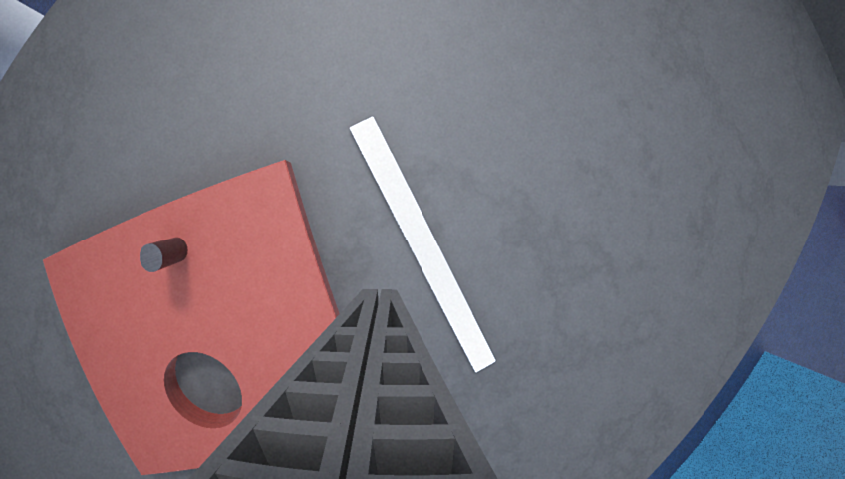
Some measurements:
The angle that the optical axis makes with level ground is 79 deg.
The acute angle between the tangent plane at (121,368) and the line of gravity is 90 deg.
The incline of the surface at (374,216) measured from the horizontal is 0 deg.
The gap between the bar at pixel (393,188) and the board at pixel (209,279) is 3 cm.
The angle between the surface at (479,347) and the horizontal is 0 deg.
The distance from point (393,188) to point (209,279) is 10 cm.
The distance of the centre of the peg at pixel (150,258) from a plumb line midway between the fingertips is 9 cm.
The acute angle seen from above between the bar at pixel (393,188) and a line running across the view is 63 deg.
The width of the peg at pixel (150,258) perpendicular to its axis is 1 cm.
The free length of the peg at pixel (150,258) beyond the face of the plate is 3 cm.
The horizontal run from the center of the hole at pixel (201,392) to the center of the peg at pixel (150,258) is 7 cm.
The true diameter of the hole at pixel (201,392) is 4 cm.
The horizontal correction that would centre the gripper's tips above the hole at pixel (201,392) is 11 cm.
